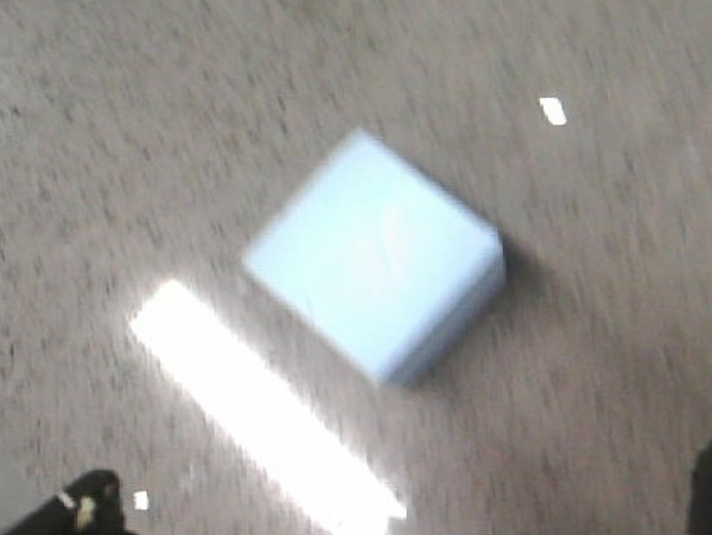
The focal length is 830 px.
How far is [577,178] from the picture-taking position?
1.024 feet

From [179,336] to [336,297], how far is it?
3.87 inches

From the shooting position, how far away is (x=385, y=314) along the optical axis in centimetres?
24.5

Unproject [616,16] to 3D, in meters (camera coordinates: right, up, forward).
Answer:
(0.101, 0.097, 0.324)

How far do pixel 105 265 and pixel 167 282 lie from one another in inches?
1.06

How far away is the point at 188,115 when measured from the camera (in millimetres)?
343

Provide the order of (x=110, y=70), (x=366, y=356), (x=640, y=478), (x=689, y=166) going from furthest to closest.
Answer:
(x=110, y=70), (x=689, y=166), (x=640, y=478), (x=366, y=356)

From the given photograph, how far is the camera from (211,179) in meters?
0.336

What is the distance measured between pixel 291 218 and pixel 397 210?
34 millimetres

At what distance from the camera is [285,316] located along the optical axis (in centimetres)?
31.9

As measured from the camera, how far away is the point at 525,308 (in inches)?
11.99

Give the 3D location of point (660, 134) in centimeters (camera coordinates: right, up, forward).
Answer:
(11.4, 5.0, 31.1)

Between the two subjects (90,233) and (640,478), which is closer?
(640,478)

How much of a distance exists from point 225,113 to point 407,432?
0.147 meters

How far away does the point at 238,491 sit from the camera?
307 mm

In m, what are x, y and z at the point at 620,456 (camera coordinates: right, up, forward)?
(0.093, -0.067, 0.288)

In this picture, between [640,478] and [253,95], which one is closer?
[640,478]

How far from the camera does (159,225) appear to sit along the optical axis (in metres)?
0.335

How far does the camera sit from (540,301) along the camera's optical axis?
0.304 m

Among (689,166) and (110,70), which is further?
(110,70)

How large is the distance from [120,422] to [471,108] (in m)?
0.181

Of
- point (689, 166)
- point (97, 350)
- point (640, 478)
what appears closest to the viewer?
point (640, 478)

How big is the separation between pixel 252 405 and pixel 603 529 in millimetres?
134
